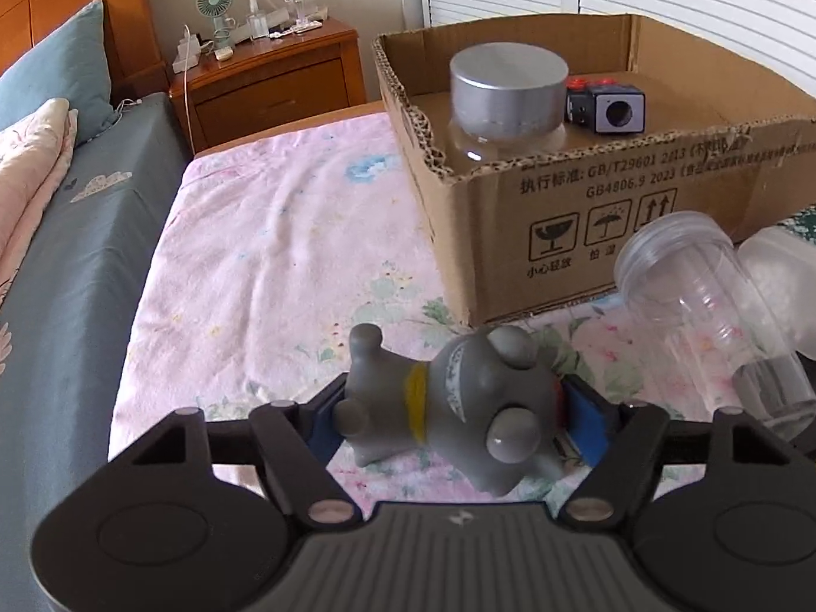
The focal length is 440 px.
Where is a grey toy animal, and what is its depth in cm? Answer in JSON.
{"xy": [483, 404], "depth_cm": 11.7}
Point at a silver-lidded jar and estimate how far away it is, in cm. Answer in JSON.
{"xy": [510, 90], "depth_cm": 12.3}
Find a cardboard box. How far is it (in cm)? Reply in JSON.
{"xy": [529, 234], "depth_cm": 15.6}
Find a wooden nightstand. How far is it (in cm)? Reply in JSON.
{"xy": [287, 79], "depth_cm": 91.2}
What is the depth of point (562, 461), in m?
0.128
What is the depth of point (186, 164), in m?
0.860
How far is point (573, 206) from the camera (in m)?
0.152
